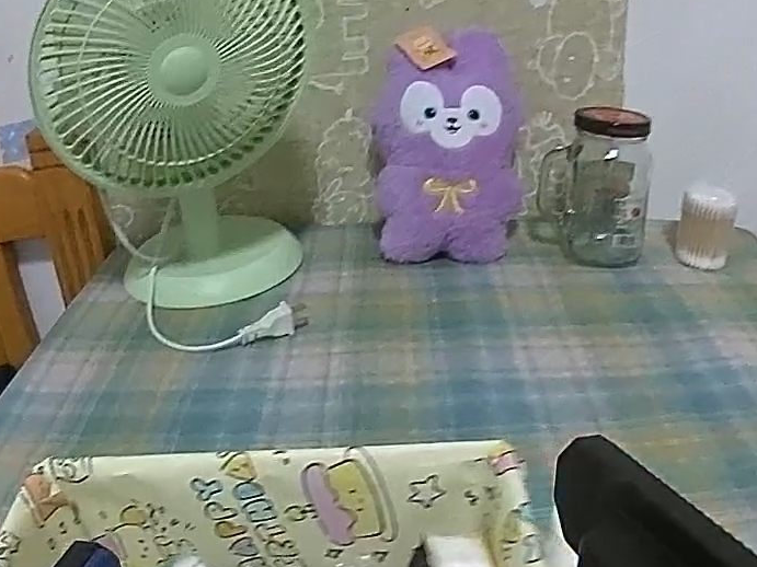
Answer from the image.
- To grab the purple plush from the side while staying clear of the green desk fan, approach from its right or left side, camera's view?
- right
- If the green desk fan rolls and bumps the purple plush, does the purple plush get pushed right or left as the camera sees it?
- right
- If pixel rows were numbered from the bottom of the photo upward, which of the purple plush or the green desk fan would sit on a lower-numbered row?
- the purple plush
